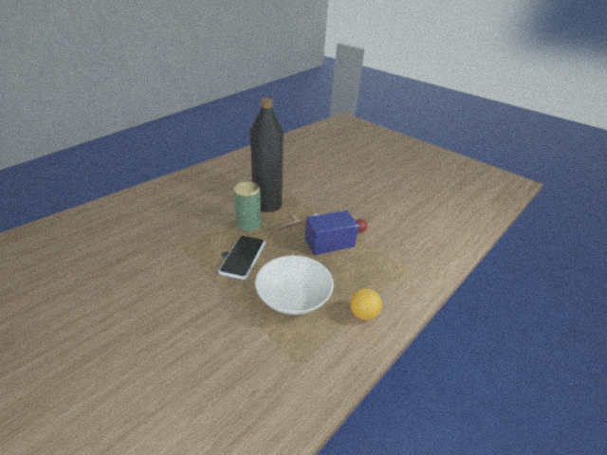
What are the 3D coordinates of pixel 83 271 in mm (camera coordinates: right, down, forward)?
(-503, 101, 825)

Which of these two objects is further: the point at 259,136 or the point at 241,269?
the point at 259,136

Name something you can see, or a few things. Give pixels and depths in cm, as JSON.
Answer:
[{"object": "can", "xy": [248, 206], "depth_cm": 91.8}, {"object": "bowl", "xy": [294, 284], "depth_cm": 82.2}, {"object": "bottle", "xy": [267, 156], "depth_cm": 94.2}, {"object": "phone", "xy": [242, 257], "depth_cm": 87.9}]

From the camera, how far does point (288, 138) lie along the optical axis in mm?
1473

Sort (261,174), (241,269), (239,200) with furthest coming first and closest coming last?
(261,174) → (239,200) → (241,269)

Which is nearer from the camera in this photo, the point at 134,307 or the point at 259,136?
the point at 134,307

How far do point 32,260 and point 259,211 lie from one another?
0.543 metres

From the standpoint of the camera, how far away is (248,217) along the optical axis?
0.939 meters

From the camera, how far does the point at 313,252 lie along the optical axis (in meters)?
0.910

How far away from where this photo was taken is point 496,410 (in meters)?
1.372

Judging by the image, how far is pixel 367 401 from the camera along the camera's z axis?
1374mm

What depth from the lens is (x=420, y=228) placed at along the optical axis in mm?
1027

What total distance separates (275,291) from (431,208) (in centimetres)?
59.2

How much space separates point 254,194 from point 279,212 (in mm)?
160

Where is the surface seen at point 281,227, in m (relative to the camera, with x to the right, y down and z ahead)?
(-0.061, -0.001, 0.984)

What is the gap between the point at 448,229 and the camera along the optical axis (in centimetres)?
103.0

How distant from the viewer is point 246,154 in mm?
1343

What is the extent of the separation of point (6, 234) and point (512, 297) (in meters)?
2.080
